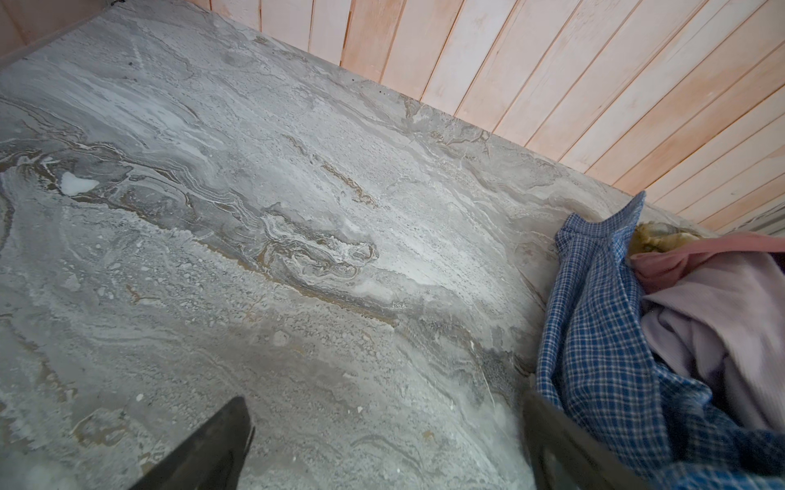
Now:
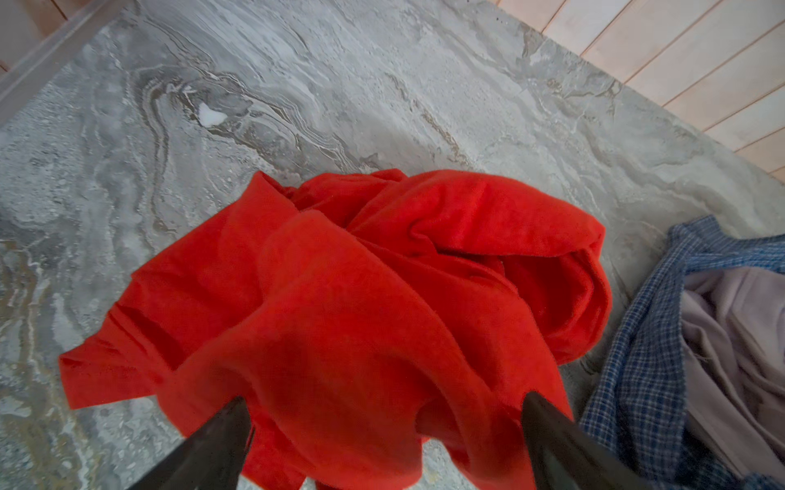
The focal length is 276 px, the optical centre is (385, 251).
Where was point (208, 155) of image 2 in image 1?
[70, 224]
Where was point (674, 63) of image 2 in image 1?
[520, 114]
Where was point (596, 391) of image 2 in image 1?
[535, 386]
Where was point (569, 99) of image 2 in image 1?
[451, 145]
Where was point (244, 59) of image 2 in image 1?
[124, 130]
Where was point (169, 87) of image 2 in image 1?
[22, 160]
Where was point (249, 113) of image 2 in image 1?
[128, 177]
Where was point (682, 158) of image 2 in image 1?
[548, 180]
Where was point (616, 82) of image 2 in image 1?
[484, 132]
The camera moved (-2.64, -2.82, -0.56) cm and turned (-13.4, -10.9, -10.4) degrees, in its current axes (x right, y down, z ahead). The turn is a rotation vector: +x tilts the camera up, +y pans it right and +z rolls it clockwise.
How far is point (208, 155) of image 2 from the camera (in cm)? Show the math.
Same point in image 1: (70, 224)
Lens distortion: small
Corrected for the turn = (70, 224) rotated by (13.4, 10.9, 10.4) degrees = (168, 119)
Shift in x = 168 - 208 = -40 px
Pixels from centre = 168 - 385 = -217 px
Depth = (focal length × move right - pixels from centre × move ahead) / shift = (276 × (-2.64) - (-217) × (-0.56)) / (-40) = (-728.64 - 121.52) / (-40) = -850.16 / (-40) = 21.3 cm
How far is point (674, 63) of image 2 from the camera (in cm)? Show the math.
Same point in image 1: (520, 114)
Lens distortion: small, but non-square pixels can throw off triangulation
Depth ≈ 34.4 cm
